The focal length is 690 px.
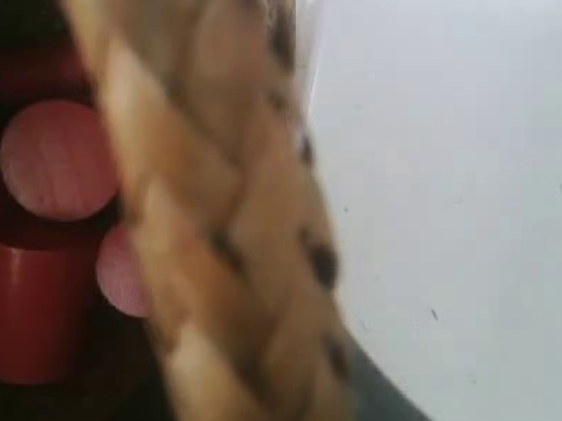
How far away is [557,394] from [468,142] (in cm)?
12.4

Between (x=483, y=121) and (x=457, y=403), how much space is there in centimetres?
13.1

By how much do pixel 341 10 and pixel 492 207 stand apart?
0.11 meters

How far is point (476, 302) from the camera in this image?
330mm

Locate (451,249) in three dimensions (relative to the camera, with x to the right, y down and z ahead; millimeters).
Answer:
(79, 18, 328)

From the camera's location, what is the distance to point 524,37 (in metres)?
0.32

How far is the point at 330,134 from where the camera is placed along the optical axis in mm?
320

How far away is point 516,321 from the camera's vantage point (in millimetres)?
332

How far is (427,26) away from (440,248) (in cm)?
10.3

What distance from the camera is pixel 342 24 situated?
12.45 inches

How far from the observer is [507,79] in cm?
32.2

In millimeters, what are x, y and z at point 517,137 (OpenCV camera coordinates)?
(109, -34, 325)

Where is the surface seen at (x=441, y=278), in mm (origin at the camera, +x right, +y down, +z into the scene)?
(74, 31, 329)

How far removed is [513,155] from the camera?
12.81 inches

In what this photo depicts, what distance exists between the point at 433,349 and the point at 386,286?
36 mm

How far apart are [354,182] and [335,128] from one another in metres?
0.03

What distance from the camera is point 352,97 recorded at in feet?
1.05

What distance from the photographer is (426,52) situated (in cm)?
31.9
